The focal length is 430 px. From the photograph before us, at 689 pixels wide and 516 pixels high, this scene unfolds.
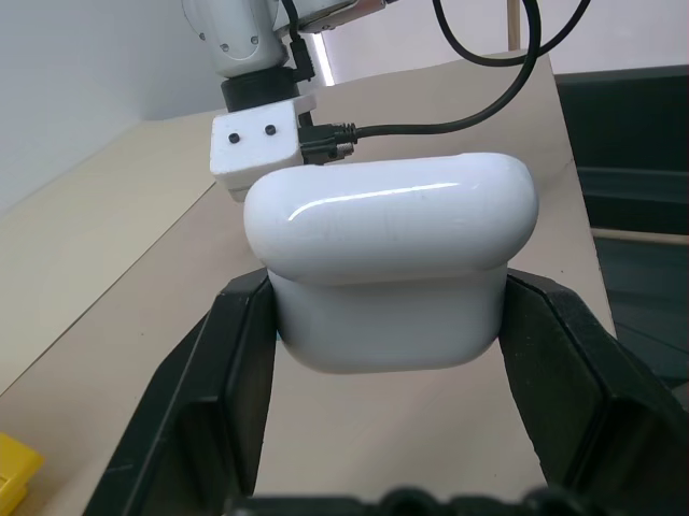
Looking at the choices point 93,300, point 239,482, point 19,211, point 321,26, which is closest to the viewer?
point 239,482

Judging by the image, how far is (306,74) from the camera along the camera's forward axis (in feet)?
0.902

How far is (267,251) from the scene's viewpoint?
73 millimetres

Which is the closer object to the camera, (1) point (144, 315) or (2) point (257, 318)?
(2) point (257, 318)

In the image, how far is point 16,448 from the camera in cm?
19.9

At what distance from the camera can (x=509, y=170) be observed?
0.072 meters

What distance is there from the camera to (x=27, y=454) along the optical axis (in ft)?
0.658

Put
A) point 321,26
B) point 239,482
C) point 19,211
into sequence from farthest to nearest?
point 19,211
point 321,26
point 239,482

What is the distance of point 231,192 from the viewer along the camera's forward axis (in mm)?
223

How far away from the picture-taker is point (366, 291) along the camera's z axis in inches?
3.26

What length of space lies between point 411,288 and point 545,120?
404 millimetres

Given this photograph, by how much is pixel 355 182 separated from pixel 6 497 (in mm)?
234

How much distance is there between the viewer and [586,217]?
11.24 inches

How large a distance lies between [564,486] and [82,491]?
0.235m

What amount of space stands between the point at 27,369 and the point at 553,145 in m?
0.466

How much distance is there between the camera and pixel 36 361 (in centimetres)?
31.3

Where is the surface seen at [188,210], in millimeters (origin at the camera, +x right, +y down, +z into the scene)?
(-171, -55, 462)

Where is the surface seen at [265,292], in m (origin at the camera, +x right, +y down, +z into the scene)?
(-0.016, 0.007, 0.085)

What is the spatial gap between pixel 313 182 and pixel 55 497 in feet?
0.786

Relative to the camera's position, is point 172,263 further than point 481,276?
Yes

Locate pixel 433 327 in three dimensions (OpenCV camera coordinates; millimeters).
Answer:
(18, 14, 87)

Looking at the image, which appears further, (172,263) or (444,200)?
(172,263)

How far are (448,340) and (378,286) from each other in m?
0.020
